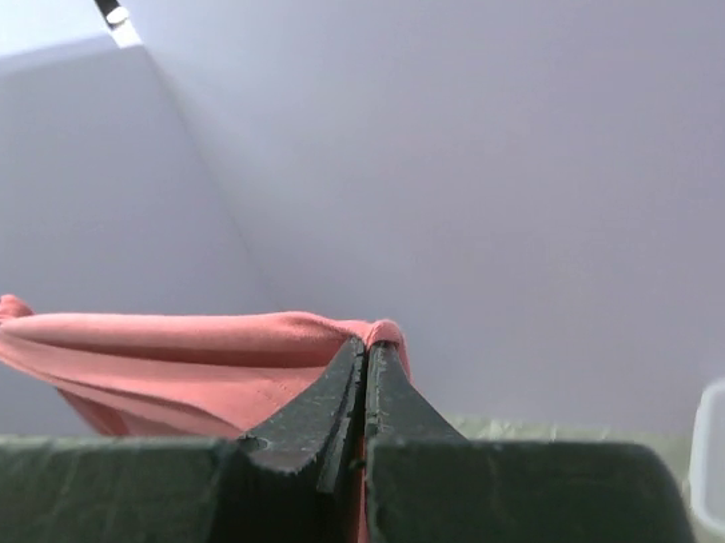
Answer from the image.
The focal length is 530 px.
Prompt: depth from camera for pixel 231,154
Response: 39.5 in

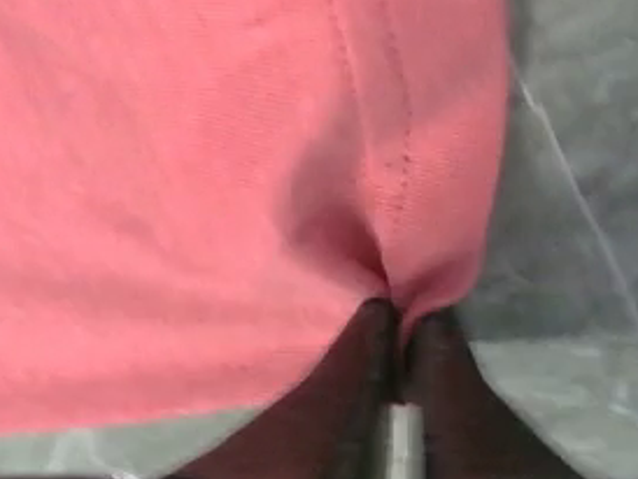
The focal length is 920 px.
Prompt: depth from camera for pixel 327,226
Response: 5.6 in

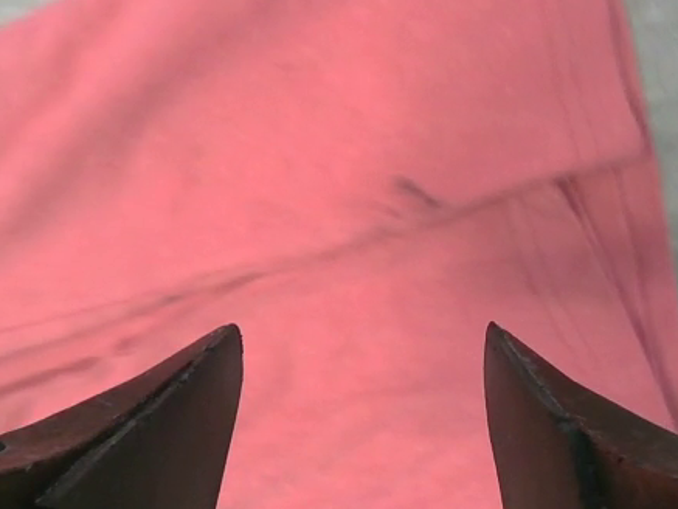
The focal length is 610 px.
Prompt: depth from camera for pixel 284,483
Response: 10.1 in

